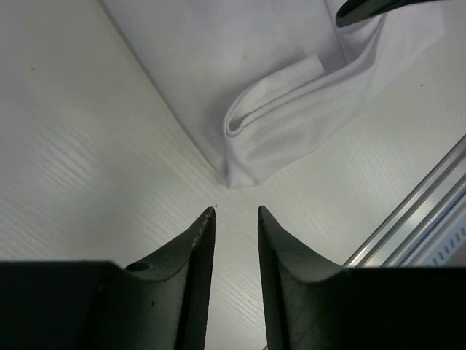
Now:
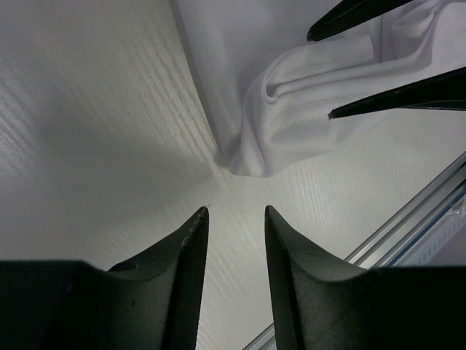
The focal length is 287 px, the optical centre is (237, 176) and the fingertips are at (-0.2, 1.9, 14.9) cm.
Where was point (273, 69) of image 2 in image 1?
[235, 107]
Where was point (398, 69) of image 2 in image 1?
[346, 75]
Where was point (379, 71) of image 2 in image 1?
[331, 81]
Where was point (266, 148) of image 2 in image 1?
[245, 166]
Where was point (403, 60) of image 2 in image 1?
[350, 66]
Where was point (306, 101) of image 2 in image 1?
[274, 120]
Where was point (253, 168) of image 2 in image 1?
[243, 181]
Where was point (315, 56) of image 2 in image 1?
[273, 84]
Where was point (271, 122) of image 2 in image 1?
[243, 146]
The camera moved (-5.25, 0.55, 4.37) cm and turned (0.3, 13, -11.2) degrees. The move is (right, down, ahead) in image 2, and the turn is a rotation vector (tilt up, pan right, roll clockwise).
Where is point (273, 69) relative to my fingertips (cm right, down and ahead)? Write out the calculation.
Same point in image 1: (235, 107)
Lens distortion: small
Without the rotation = (235, 107) rotated by (-0.3, -13, 11.2) degrees = (183, 102)
Shift in x = 183 - 273 = -90 px
Pixels from centre = 183 - 237 = -54 px
Depth = (focal length * move right - pixels from centre * move ahead) / shift = (287 * (-5.25) - (-54) * 4.37) / (-90) = (-1506.75 - (-235.98)) / (-90) = -1270.77 / (-90) = 14.1 cm
Right of the camera = (x - centre x) * depth / focal length = (273 - 237) * 14.1 / 287 = 1.8 cm
Down from the camera = (y - centre y) * depth / focal length = (69 - 176) * 14.1 / 287 = -5.3 cm
Offset = (right, down, depth) - fingertips = (1.8, -5.3, 14.1) - (-0.2, 1.9, 14.9) = (2.0, -7.2, -0.8) cm
If I closed now, would that point be between the fingertips? no
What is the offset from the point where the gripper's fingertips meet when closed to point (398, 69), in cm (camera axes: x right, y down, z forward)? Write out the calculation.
Same point in image 1: (346, 75)
Lens distortion: small
Without the rotation = (346, 75) rotated by (-0.3, -13, 11.2) degrees = (292, 98)
Shift in x = 292 - 398 = -106 px
Pixels from centre = 292 - 237 = 55 px
Depth = (focal length * move right - pixels from centre * move ahead) / shift = (287 * (-5.25) - 55 * 4.37) / (-106) = (-1506.75 - 240.35) / (-106) = -1747.1 / (-106) = 16.5 cm
Right of the camera ≈ 9.4 cm
Down from the camera ≈ -6.2 cm
Offset = (right, down, depth) - fingertips = (9.4, -6.2, 16.5) - (-0.2, 1.9, 14.9) = (9.6, -8.1, 1.6) cm
If I closed now, would that point be between the fingertips? no
